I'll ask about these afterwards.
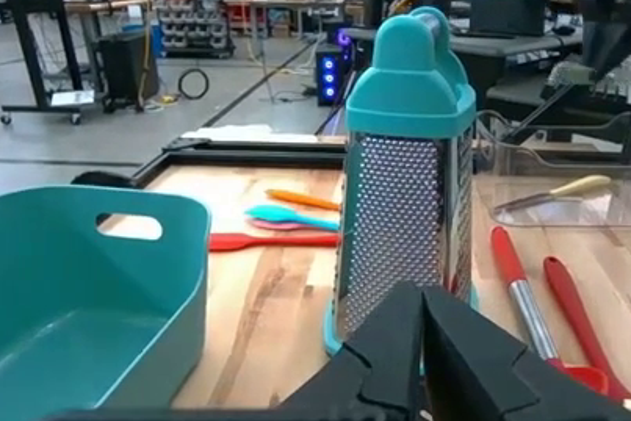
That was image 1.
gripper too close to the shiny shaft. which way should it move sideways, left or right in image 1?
left
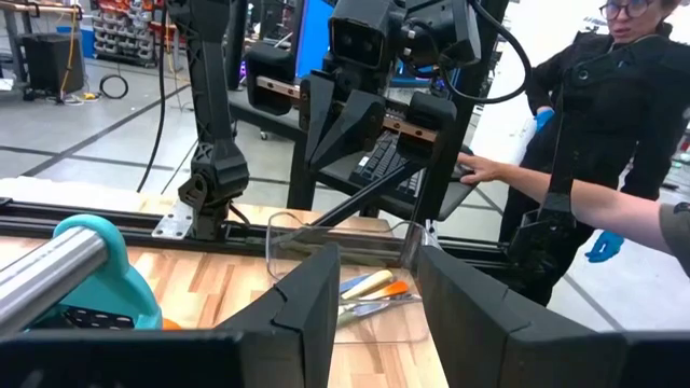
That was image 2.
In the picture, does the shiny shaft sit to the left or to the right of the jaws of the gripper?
left
